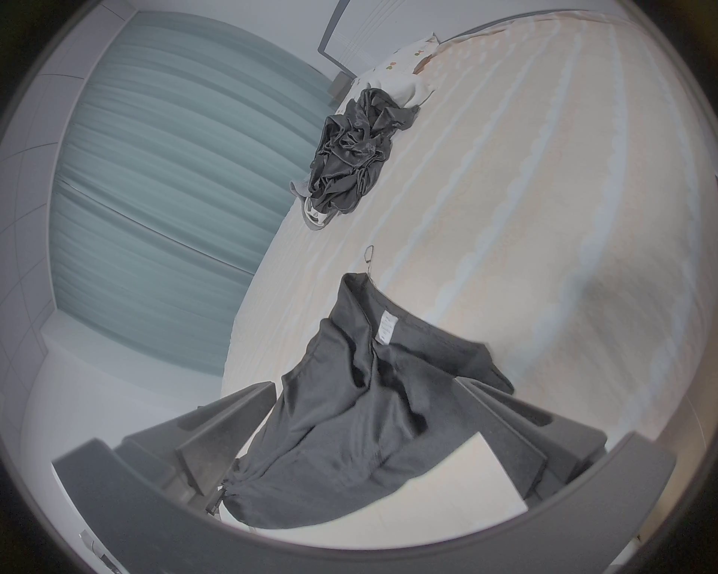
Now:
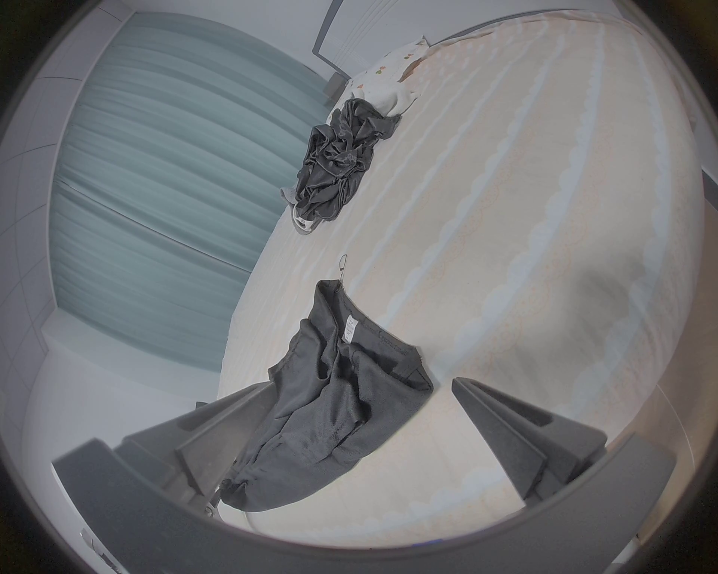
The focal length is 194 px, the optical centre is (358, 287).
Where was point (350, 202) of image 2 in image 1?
[370, 192]
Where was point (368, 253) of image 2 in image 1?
[402, 242]
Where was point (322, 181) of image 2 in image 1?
[338, 171]
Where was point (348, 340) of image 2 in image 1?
[384, 340]
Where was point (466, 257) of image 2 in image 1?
[530, 239]
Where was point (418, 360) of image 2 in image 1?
[489, 358]
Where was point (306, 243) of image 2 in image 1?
[318, 238]
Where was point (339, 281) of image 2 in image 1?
[366, 275]
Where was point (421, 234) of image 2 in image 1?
[469, 218]
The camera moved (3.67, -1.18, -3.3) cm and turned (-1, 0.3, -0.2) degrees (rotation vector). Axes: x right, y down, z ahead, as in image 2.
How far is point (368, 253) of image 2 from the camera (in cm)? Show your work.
In image 1: (402, 242)
Lens distortion: small
Without the rotation = (402, 242) rotated by (1, -0.3, 0.2) degrees = (401, 239)
Parallax in x = 401 - 368 = 33 px
Pixels from centre = 401 - 358 = 43 px
Depth = (focal length * move right - pixels from centre * move ahead) / parallax = (194 * 3.67 - 43 * (-3.3)) / 33 = (711.98 - (-141.9)) / 33 = 853.88 / 33 = 25.9 cm
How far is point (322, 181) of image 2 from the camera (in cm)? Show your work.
In image 1: (338, 171)
Lens distortion: too large to triangulate
Depth: about 38.0 cm
